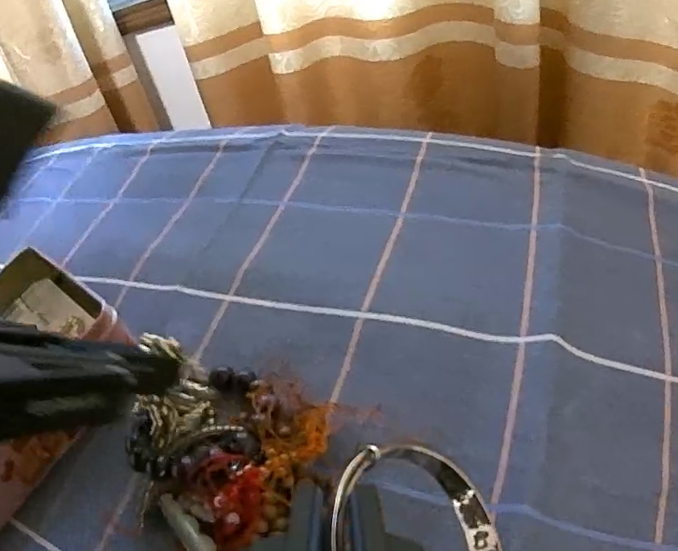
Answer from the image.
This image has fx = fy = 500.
Range to the surface at x=170, y=470? Measure in m. Roughly is fine. 0.20
I wonder if the surface at x=614, y=285 is further away from the camera than the surface at x=667, y=474. True or false? True.
Give the depth of the surface at x=649, y=273 relative to the camera. Measure in m. Roughly is fine. 0.27
Need the farther of the surface at x=458, y=380 and the surface at x=156, y=246 from the camera. surface at x=156, y=246
Report the depth value at the surface at x=667, y=41. Measure in m. Roughly is fine. 0.49
Estimate how far the surface at x=667, y=41 lies from the surface at x=649, y=273 in the physical scene. Measure in m. Roughly is fine. 0.45
